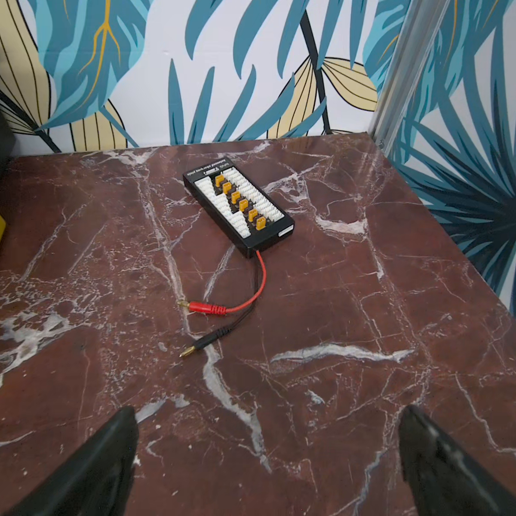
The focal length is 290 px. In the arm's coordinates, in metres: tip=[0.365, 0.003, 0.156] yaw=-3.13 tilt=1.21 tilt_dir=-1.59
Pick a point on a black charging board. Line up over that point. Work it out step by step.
Black charging board: at (239, 203)
Going straight down, the gripper lands at: (252, 482)
Error right in the image ≈ -0.025 m
Error up in the image ≈ 0.243 m
Image right, in the arm's axes = (cos(yaw), sin(yaw)) = (cos(-3.13), sin(-3.13)) = (-1.000, -0.012)
Image up, in the arm's axes = (-sin(yaw), cos(yaw)) = (0.012, -1.000)
Move = error right × image right + error up × image up = -0.025 × (-1.000, -0.012) + 0.243 × (0.012, -1.000) = (0.028, -0.243) m
Target = tip + move = (0.365, 0.003) + (0.028, -0.243) = (0.393, -0.240) m
Length of the move = √(0.028² + (-0.243)²) = 0.245 m
Already lined up (within 0.02 m)? 0.245 ≥ 0.02, so no
